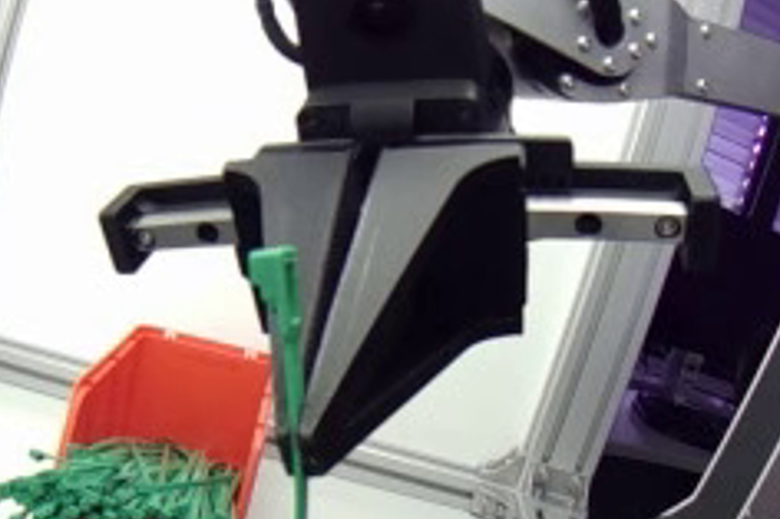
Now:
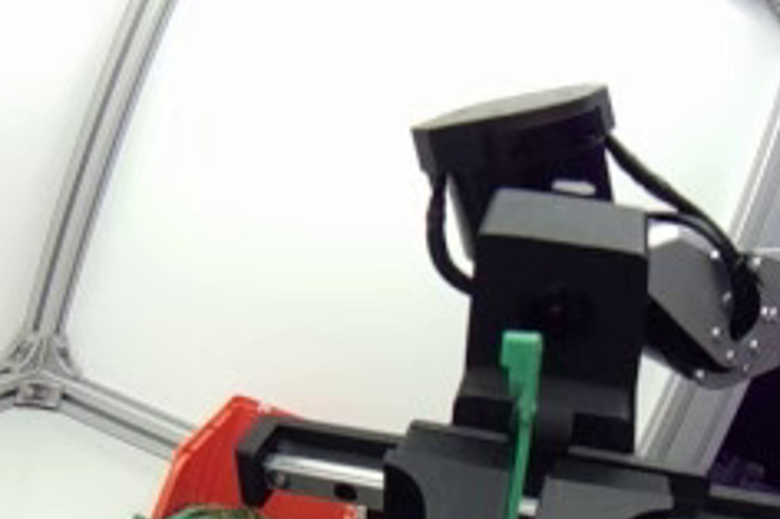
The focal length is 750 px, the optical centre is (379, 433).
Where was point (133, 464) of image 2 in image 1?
[47, 413]
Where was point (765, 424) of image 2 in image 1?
[699, 313]
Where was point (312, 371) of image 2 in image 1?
[218, 294]
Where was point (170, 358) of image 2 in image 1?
[74, 303]
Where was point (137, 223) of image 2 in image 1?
[26, 168]
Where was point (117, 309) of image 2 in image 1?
[16, 258]
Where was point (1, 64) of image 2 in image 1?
out of view
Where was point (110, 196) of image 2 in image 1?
out of view
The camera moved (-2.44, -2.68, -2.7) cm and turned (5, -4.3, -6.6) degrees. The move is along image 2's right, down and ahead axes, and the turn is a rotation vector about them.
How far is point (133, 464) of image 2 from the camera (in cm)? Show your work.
Match in image 1: (47, 413)
Lens distortion: too large to triangulate
Estimated depth ≈ 78.5 cm
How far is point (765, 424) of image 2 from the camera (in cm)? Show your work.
Match in image 1: (699, 313)
Lens distortion: too large to triangulate
Estimated depth ≈ 170.1 cm
